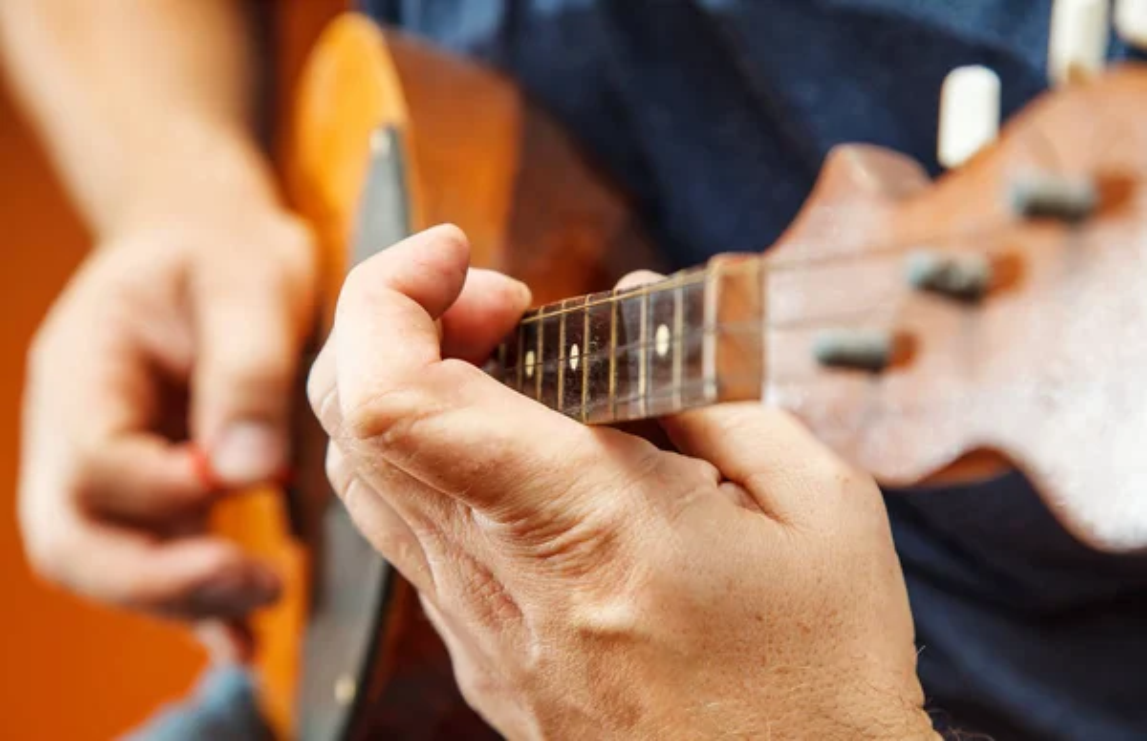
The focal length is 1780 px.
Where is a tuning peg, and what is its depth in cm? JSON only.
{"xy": [968, 113], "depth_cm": 34.9}
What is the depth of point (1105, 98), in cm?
31.1
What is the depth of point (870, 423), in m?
0.337
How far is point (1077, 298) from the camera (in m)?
0.312
